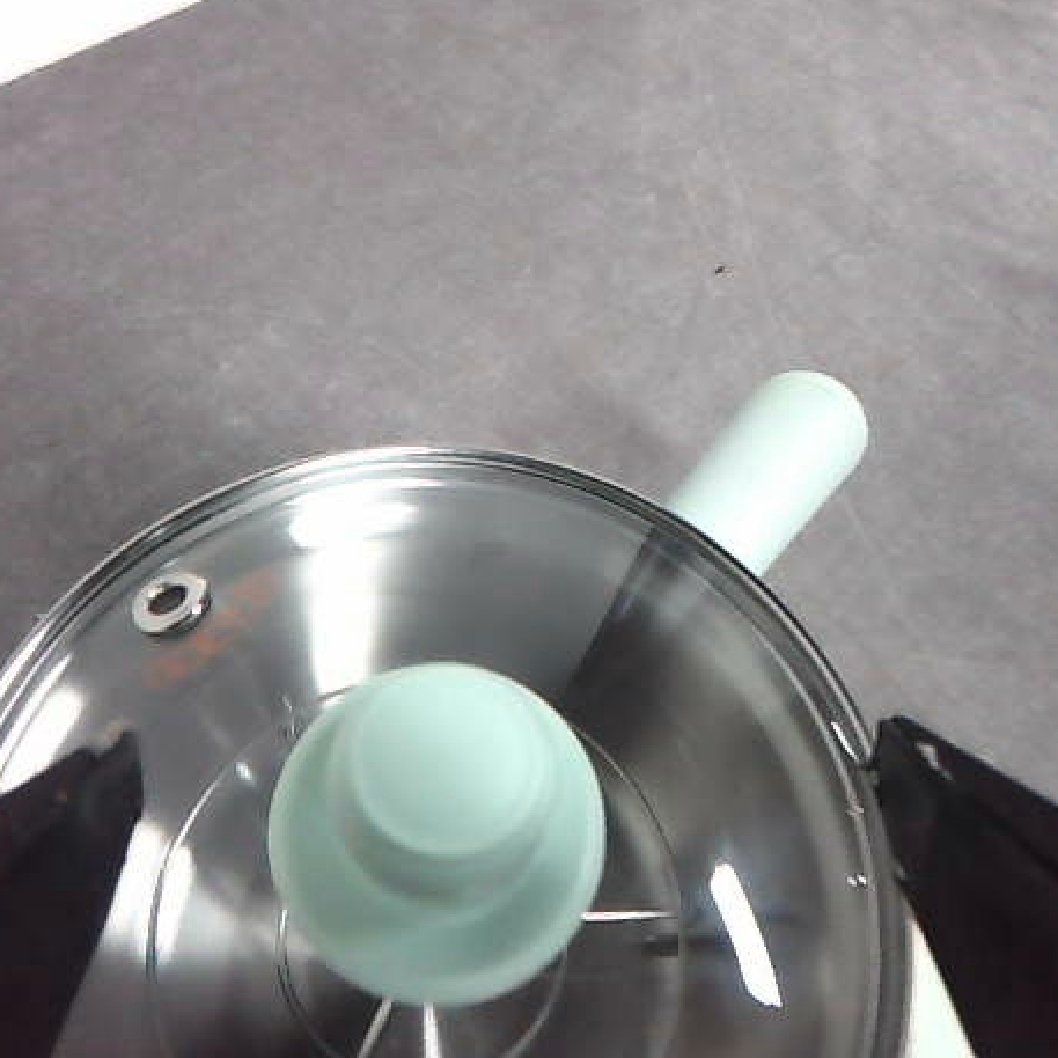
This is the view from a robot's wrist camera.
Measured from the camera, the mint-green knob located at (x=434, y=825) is 133 mm away.
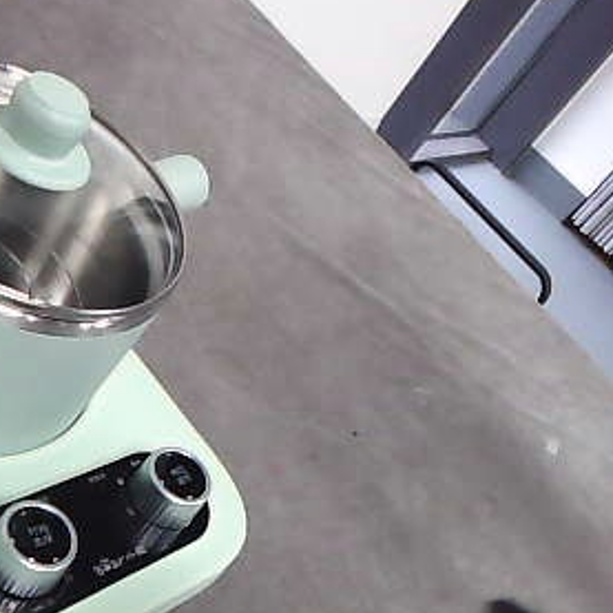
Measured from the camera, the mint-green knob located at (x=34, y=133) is 380 mm away.
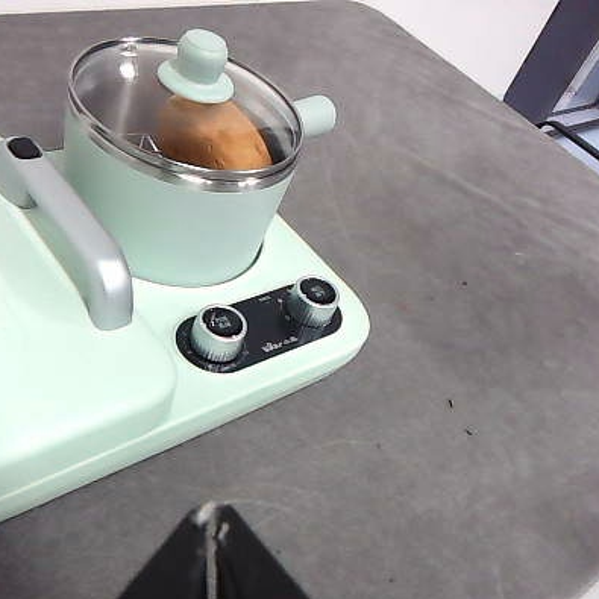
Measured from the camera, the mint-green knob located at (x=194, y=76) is 421 mm away.
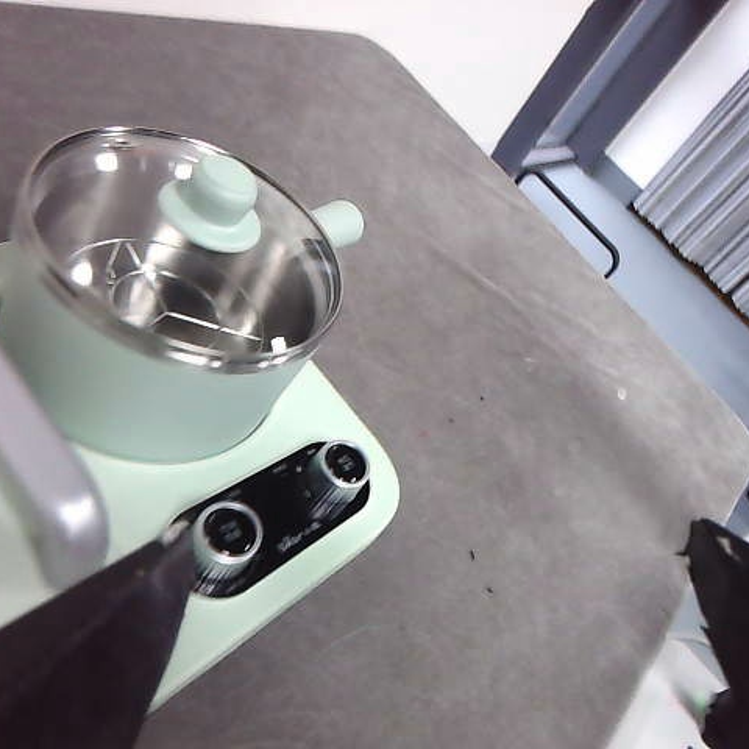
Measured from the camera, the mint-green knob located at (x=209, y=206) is 330 mm away.
